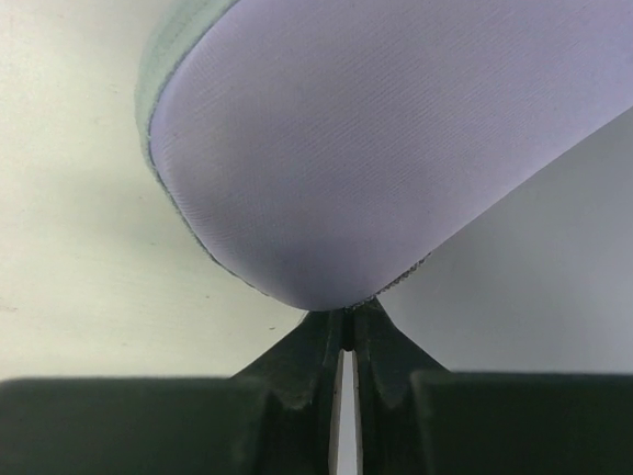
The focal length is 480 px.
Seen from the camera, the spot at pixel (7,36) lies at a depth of 9.6 cm.
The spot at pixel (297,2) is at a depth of 10.0 cm.
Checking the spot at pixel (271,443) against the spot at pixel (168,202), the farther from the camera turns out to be the spot at pixel (168,202).
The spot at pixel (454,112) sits 11.5 cm from the camera.
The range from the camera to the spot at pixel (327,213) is 11.9 cm.
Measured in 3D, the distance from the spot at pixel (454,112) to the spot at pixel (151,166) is 7.4 cm.
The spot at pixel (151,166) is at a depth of 11.7 cm.
